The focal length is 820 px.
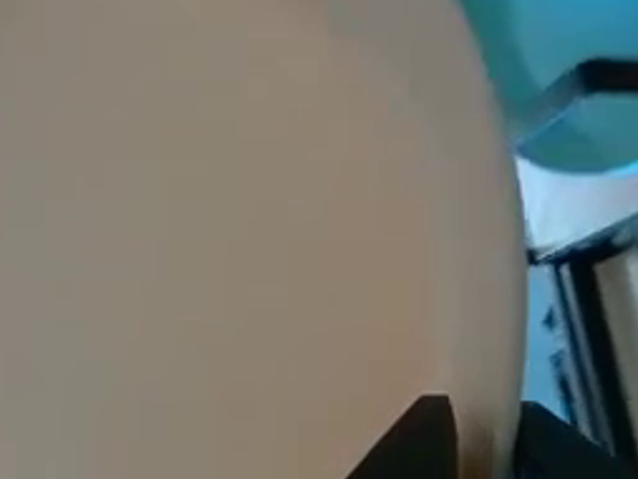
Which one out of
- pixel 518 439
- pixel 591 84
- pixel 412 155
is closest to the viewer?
pixel 518 439

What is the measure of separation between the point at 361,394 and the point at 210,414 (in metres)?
0.027

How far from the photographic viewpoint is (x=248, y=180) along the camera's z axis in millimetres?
134

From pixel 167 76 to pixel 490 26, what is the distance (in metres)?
0.305

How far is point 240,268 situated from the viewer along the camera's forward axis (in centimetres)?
13.3

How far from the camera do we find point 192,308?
13.7 cm

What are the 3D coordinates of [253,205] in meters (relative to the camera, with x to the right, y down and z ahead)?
(-0.010, -0.005, 0.133)

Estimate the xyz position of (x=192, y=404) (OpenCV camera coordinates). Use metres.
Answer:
(-0.020, 0.027, 0.134)

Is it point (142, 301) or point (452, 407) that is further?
point (142, 301)

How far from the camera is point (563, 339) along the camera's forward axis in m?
0.475

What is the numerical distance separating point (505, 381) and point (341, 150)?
4.5 cm

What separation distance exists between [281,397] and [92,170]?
0.055m

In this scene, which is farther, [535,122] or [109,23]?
[535,122]

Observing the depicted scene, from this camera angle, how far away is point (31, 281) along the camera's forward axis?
15.2cm

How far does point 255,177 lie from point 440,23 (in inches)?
1.61

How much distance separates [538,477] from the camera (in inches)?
3.13

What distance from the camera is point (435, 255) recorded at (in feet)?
0.368

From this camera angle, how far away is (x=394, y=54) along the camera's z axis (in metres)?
0.117

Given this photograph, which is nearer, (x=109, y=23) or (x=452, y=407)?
(x=452, y=407)

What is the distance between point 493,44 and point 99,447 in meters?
0.331

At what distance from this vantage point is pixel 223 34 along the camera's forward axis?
0.454 feet

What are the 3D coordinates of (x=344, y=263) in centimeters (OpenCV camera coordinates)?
(0.4, 0.4, 12.3)

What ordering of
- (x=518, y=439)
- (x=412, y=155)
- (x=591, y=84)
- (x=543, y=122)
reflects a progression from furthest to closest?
1. (x=543, y=122)
2. (x=591, y=84)
3. (x=412, y=155)
4. (x=518, y=439)
